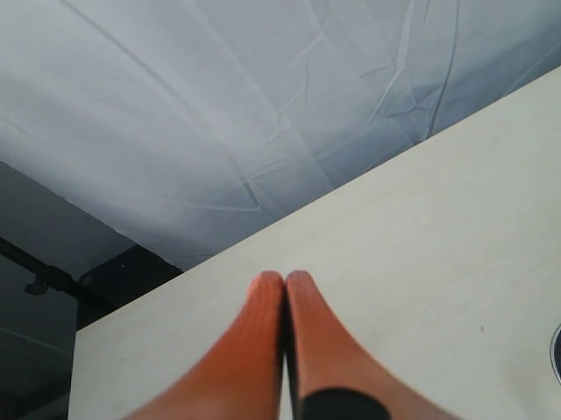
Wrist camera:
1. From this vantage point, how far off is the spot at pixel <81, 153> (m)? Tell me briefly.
Looking through the camera, the spot at pixel <81, 153> is about 0.533 m away.
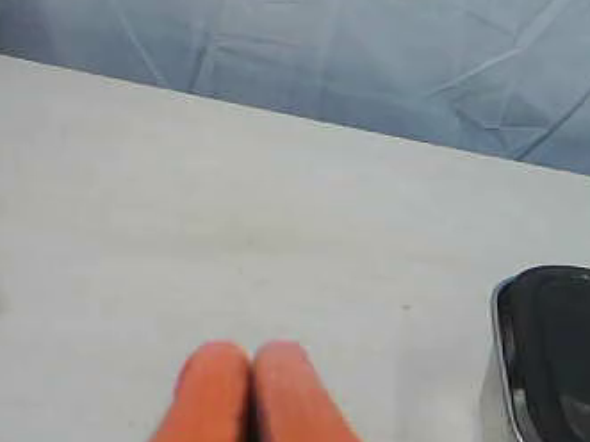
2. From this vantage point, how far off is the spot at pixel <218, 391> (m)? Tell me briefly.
Looking through the camera, the spot at pixel <218, 391> is about 0.100 m away.
